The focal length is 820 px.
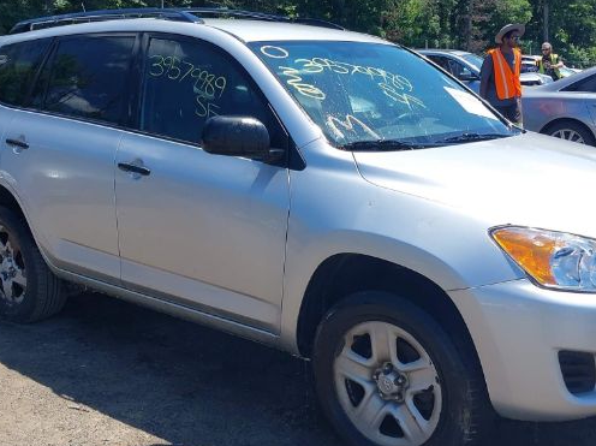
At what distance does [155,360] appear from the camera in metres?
4.71

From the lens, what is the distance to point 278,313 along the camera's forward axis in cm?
370

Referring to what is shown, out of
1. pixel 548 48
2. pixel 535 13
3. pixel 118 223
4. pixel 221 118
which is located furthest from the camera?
pixel 535 13

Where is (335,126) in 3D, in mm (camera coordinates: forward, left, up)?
(3748, -174, 441)

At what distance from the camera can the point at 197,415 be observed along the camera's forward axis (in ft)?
13.1

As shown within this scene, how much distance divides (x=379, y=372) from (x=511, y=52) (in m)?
6.27

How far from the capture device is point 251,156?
3.70 m

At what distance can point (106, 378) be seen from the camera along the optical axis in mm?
4451

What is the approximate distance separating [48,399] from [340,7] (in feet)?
125

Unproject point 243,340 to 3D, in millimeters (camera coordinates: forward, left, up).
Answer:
(4978, 329, -713)

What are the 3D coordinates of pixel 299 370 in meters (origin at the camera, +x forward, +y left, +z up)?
(4.52, -0.01, -0.81)

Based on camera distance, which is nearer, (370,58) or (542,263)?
(542,263)

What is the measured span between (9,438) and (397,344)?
6.05ft

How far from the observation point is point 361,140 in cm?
372

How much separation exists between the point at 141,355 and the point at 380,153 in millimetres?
2035

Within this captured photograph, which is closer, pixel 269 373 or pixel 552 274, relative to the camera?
pixel 552 274

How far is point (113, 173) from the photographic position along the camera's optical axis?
4.35m

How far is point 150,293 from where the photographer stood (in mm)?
4341

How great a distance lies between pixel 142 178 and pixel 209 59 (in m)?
0.69

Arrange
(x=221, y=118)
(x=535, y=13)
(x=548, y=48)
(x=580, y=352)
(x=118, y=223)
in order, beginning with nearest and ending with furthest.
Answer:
(x=580, y=352), (x=221, y=118), (x=118, y=223), (x=548, y=48), (x=535, y=13)

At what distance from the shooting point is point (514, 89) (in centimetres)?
879

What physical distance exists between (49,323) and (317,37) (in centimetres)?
252

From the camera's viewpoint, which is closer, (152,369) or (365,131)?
(365,131)
